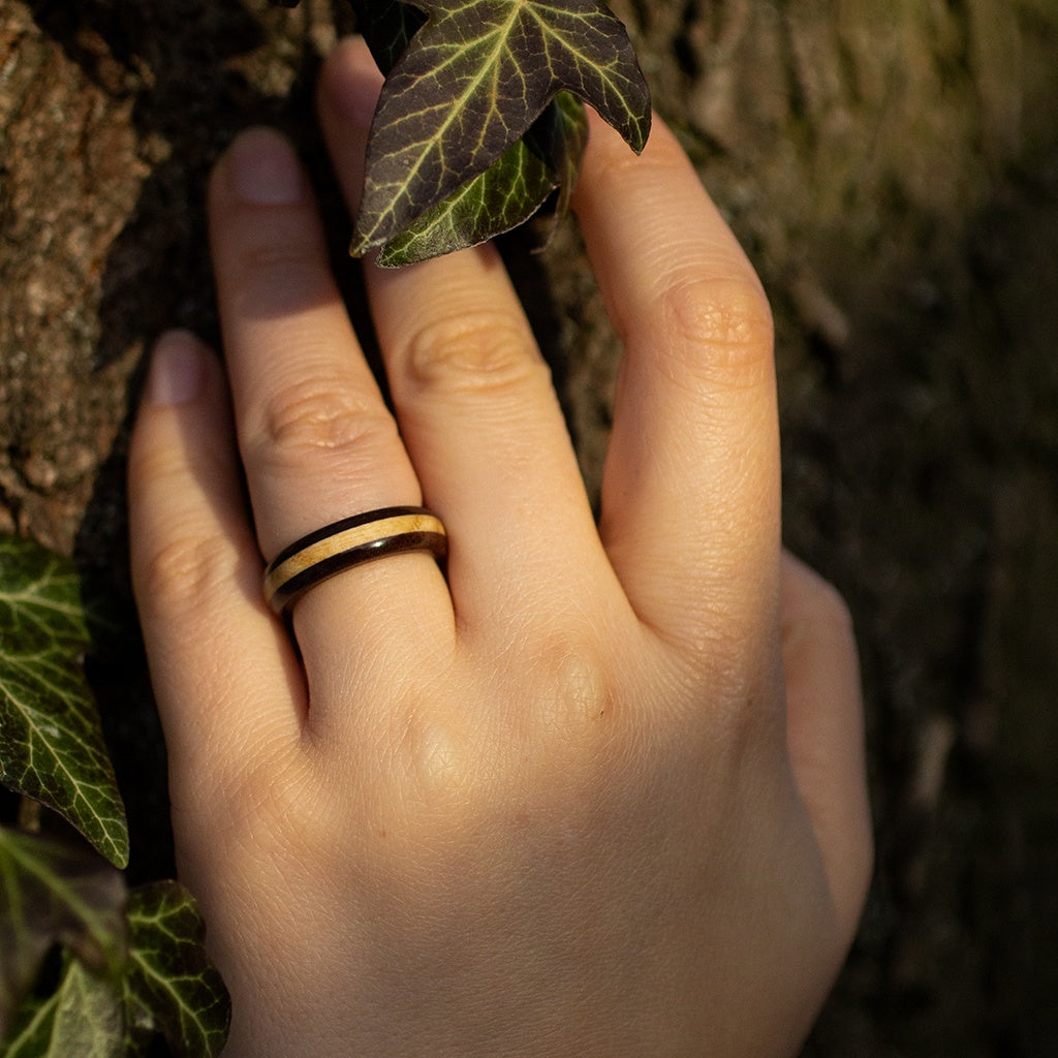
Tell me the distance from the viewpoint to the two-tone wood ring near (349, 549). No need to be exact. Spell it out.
one hundred sixty-three millimetres
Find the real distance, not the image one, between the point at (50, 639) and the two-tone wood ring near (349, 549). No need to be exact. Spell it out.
thirty-seven millimetres
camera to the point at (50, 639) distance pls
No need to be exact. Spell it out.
one hundred seventy millimetres
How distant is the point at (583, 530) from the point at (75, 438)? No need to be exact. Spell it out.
sixty-three millimetres
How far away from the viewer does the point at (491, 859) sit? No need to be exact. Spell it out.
one hundred fifty-nine millimetres
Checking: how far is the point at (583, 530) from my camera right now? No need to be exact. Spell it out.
one hundred seventy millimetres
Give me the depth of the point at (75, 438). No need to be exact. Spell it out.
one hundred eighty-two millimetres
